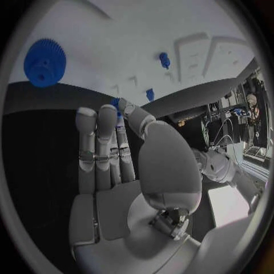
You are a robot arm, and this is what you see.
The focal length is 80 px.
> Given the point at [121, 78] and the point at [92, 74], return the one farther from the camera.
Of the two, the point at [121, 78] and the point at [92, 74], the farther is the point at [121, 78].
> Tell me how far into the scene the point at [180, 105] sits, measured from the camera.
The photo places the point at [180, 105] at a depth of 15.6 inches.
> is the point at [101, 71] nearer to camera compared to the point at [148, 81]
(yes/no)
yes
